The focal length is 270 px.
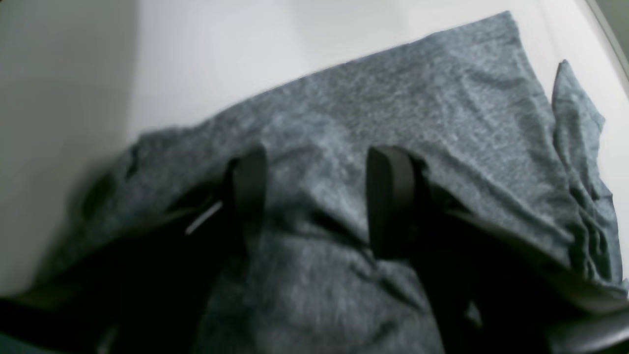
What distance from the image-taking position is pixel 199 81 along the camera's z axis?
15.1 centimetres

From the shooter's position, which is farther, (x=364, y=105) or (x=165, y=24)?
(x=364, y=105)

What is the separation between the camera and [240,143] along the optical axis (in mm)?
150

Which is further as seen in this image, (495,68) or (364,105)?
(495,68)

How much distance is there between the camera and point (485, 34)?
0.877 ft

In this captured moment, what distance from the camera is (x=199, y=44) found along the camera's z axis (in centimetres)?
15.4

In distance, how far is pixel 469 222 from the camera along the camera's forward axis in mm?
68

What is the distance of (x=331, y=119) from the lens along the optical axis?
0.181 meters

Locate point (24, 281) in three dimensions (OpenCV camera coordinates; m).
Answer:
(-0.125, 0.043, 0.110)

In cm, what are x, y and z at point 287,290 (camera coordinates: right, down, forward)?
(-1.8, 6.1, 14.8)

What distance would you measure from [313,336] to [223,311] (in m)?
0.052

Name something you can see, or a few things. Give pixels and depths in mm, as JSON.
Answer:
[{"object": "t-shirt", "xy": [393, 99], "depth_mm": 206}]

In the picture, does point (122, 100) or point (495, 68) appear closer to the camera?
point (122, 100)

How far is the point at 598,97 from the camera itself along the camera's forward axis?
0.344m

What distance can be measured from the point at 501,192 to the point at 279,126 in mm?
204

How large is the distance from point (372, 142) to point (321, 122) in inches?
1.64

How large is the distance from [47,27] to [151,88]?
5.2cm

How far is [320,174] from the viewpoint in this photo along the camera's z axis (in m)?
0.165
